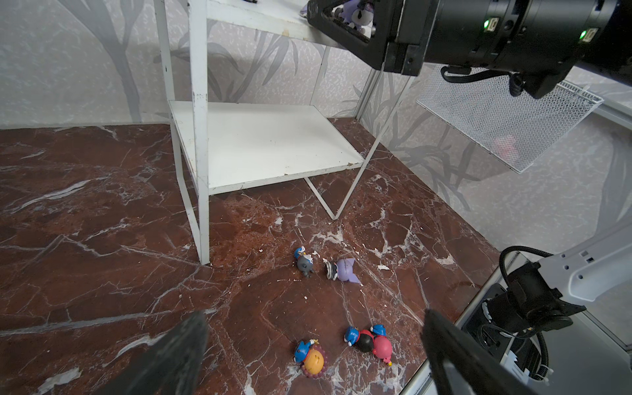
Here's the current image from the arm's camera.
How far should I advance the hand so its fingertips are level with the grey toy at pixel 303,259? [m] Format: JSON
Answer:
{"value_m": 0.249}
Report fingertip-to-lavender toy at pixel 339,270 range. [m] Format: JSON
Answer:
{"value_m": 0.329}
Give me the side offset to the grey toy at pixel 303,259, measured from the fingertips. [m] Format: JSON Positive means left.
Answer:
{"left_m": 0.016}
